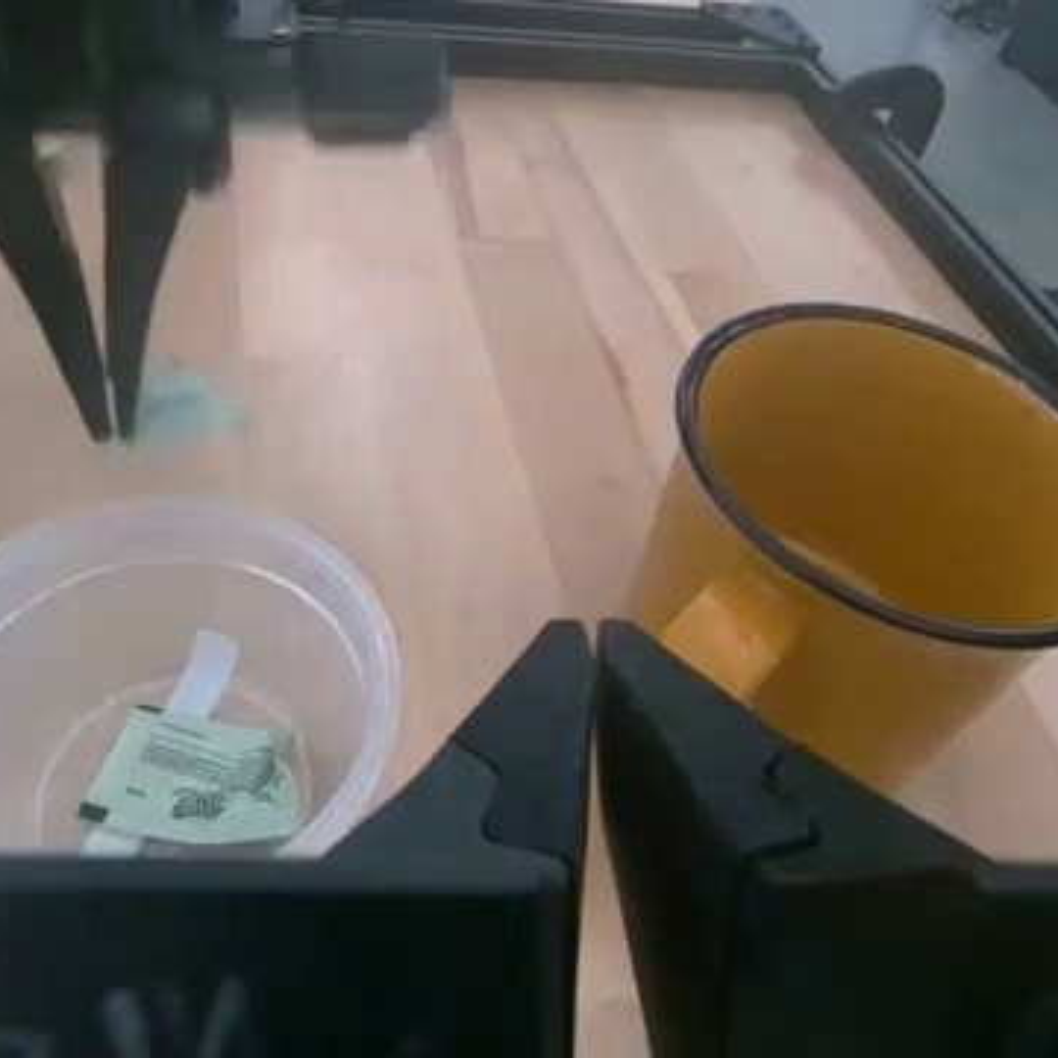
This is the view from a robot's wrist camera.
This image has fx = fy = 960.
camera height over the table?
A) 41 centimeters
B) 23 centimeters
B

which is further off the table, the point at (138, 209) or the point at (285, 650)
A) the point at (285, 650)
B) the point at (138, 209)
B

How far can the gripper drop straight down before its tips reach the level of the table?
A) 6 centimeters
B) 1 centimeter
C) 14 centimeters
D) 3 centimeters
C

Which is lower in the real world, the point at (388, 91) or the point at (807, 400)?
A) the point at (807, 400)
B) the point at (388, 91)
A

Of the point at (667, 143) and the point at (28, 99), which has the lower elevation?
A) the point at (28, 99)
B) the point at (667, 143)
B

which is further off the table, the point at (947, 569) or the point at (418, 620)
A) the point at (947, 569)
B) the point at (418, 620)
A

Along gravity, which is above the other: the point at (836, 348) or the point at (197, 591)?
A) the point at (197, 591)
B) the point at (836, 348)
B

